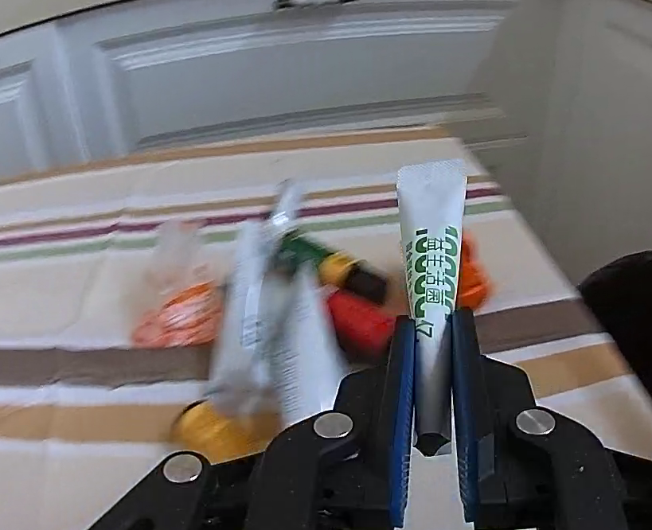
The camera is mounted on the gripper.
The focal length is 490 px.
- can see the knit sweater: no
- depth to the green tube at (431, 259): 5 in
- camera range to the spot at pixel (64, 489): 8 in
